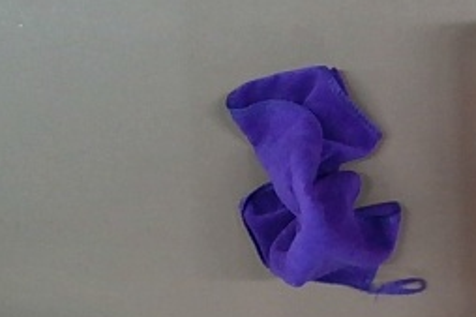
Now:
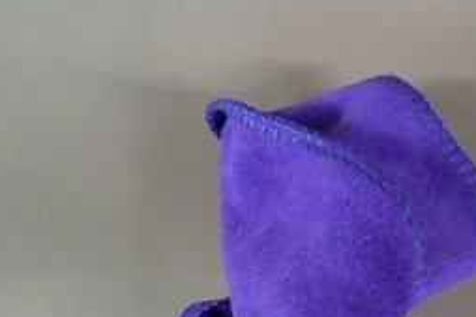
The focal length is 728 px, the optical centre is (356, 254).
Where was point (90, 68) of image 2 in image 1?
[170, 131]
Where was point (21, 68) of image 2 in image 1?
[132, 135]
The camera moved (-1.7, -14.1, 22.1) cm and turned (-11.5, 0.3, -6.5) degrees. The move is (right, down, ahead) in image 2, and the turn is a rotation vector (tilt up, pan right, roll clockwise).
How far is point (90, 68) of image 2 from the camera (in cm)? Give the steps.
Same point in image 1: (170, 131)
Lens distortion: small
Corrected for the turn = (170, 131) rotated by (11.5, -0.3, 6.5) degrees = (179, -49)
Shift in y = -49 - 68 = -117 px
Pixels from centre = -49 - 254 = -303 px
Depth = (focal length * move down - pixels from centre * move ahead) / shift = (728 * (-14.1) - (-303) * 22.1) / (-117) = (-10264.8 - (-6696.3)) / (-117) = -3568.5 / (-117) = 30.5 cm
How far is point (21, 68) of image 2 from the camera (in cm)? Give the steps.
Same point in image 1: (132, 135)
Lens distortion: small
Corrected for the turn = (132, 135) rotated by (11.5, -0.3, 6.5) degrees = (139, -49)
Shift in x = 139 - 21 = 118 px
Pixels from centre = 139 - 356 = -217 px
Depth = (focal length * move right - pixels from centre * move ahead) / shift = (728 * (-1.7) - (-217) * 22.1) / 118 = (-1237.6 - (-4795.7)) / 118 = 3558.1 / 118 = 30.2 cm
